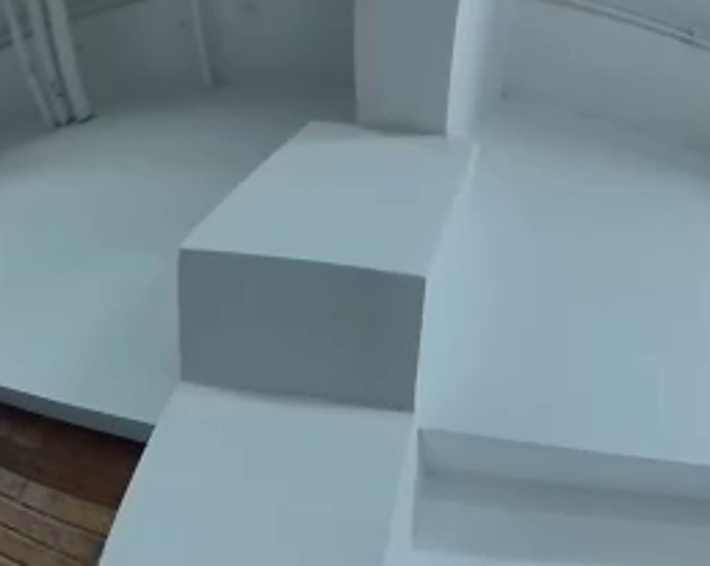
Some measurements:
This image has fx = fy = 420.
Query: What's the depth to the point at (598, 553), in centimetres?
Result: About 53.1 cm from the camera.
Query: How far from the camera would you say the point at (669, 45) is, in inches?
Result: About 53.8 in.
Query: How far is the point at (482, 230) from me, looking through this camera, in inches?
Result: About 41.1 in.
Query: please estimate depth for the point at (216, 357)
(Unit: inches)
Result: I'd estimate 29.0 in.
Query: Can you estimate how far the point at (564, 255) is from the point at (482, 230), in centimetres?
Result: Just about 21.6 cm.
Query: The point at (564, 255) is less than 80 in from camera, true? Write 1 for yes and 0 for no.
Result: 1
